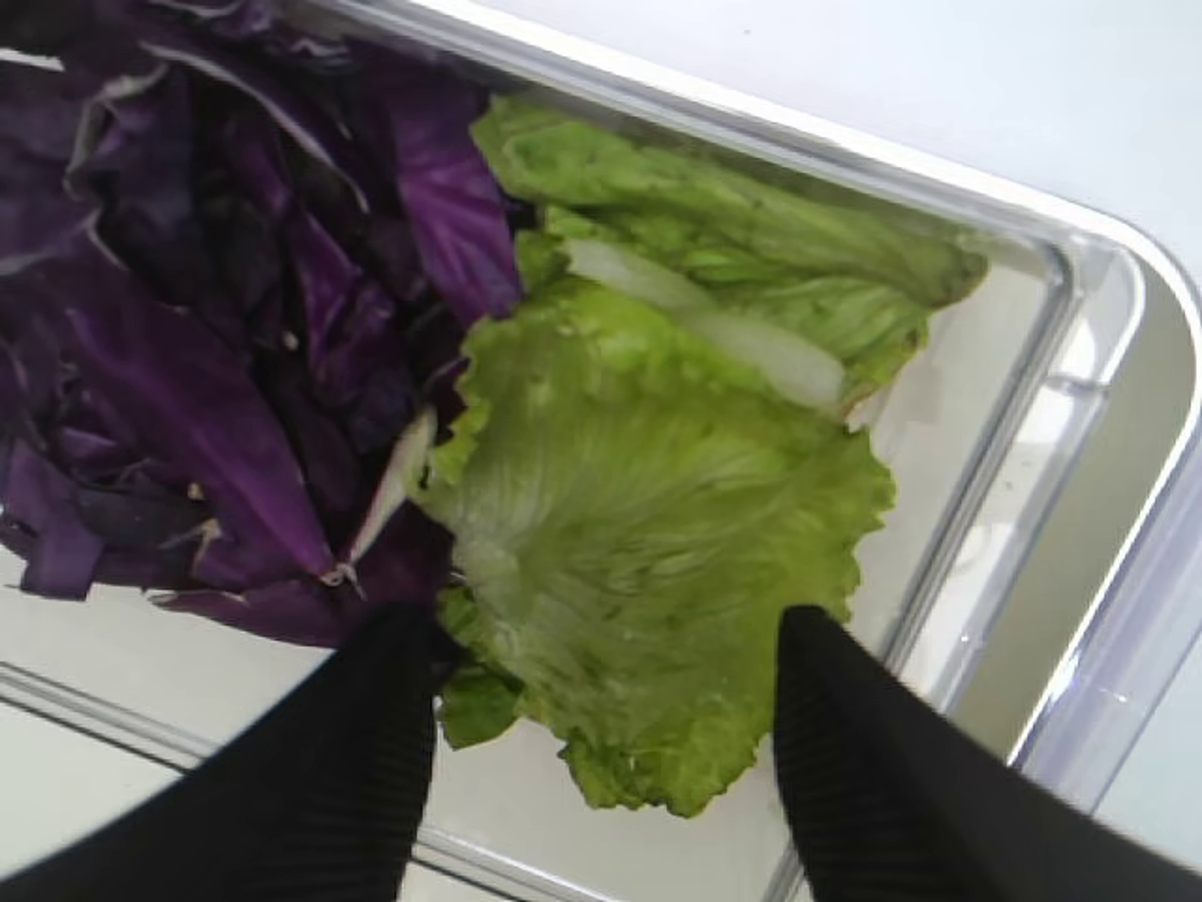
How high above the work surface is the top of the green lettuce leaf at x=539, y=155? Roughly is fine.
3cm.
